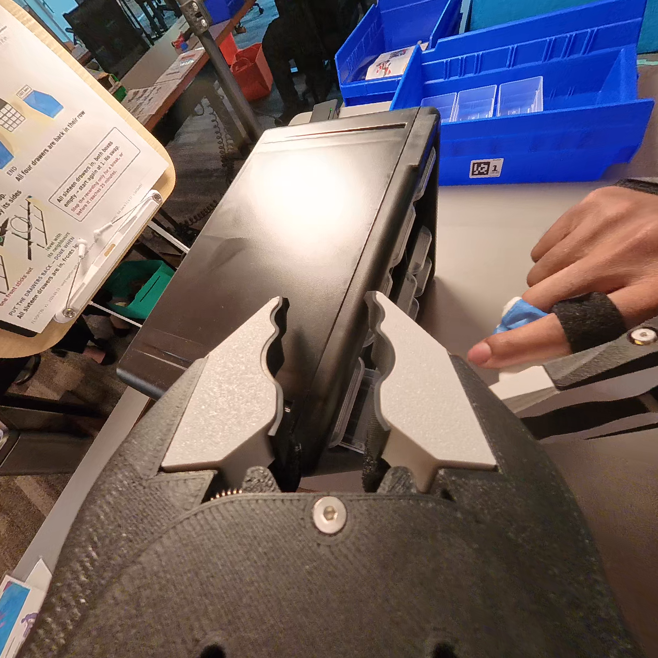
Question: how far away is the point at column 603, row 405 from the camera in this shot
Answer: around 15 cm

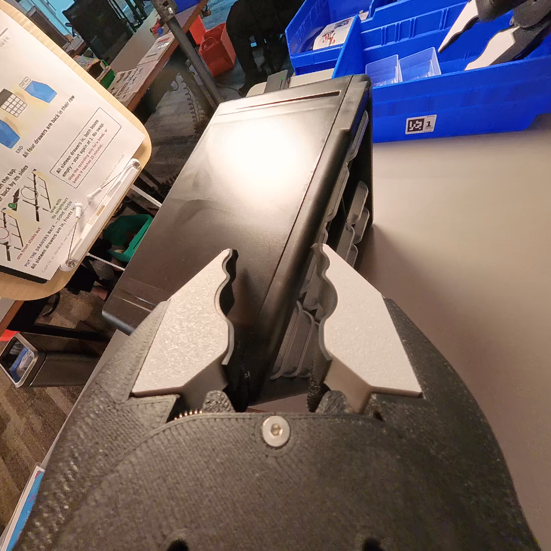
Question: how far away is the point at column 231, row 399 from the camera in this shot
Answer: around 13 cm

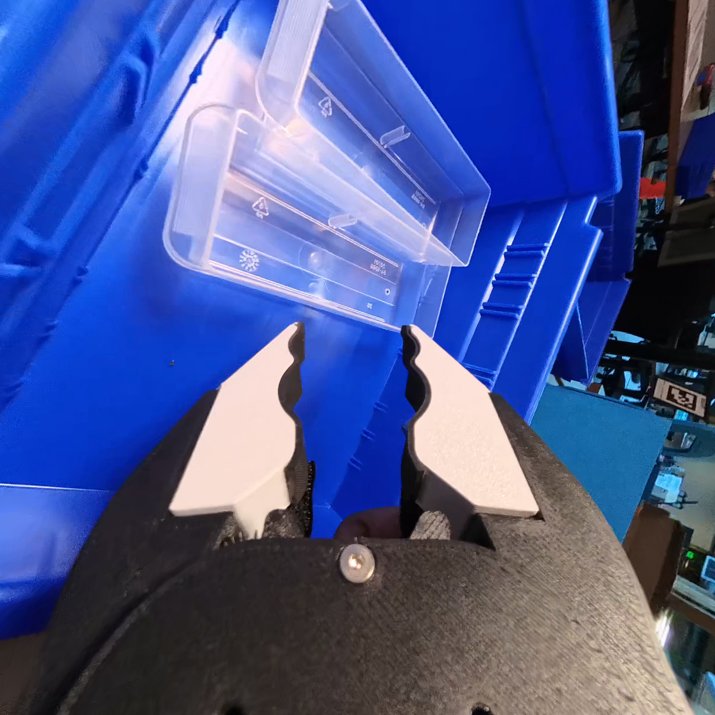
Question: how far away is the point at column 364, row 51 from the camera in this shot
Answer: around 14 cm

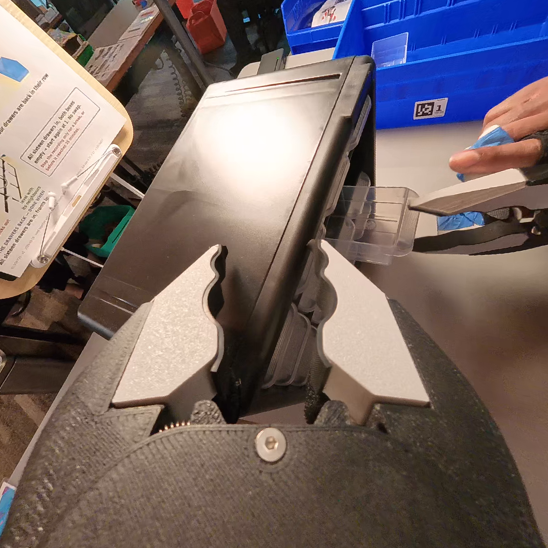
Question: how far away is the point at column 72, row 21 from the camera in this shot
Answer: around 246 cm

